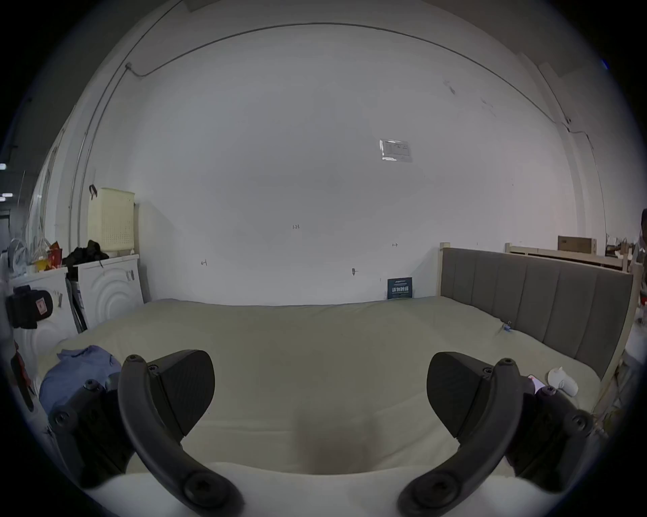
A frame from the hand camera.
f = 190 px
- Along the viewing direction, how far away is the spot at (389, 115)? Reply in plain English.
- Looks like 1073 millimetres.
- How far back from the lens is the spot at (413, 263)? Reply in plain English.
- Estimated at 1169 millimetres.
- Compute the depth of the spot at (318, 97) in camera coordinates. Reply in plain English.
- About 1045 millimetres.
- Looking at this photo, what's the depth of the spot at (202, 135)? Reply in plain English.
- That's 1036 millimetres.
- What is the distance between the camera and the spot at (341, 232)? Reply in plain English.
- Maybe 1137 millimetres.
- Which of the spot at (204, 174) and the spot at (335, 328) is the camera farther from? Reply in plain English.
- Looks like the spot at (204, 174).
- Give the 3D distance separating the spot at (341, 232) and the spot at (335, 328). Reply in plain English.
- roughly 578 millimetres
